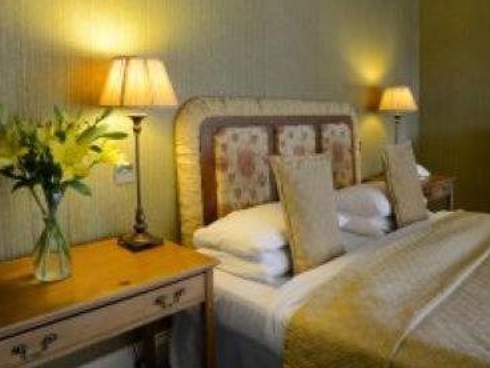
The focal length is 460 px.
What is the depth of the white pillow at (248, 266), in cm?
189.2
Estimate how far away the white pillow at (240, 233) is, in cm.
196.0
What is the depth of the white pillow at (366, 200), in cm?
244.5
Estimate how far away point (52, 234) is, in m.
1.461
